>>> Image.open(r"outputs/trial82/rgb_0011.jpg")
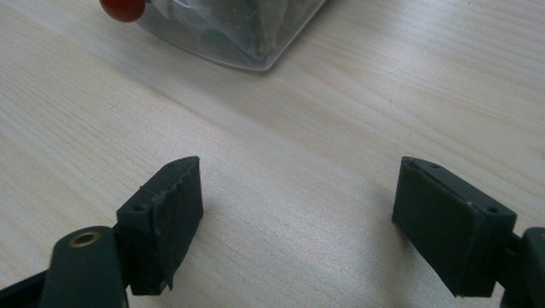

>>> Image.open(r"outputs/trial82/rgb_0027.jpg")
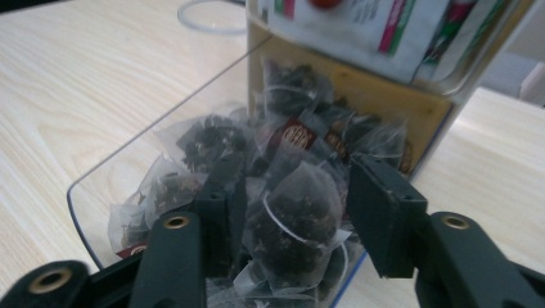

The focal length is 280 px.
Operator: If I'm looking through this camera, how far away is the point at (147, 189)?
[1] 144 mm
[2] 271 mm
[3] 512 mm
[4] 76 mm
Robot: 1
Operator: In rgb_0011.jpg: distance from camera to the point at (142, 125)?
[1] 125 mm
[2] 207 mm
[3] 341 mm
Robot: 1
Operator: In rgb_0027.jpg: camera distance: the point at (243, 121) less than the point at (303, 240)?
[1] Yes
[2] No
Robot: 2
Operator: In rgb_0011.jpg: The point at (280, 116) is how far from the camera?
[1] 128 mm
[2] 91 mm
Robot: 1
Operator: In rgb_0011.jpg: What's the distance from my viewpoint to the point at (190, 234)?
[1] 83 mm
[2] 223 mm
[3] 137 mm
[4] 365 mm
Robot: 1
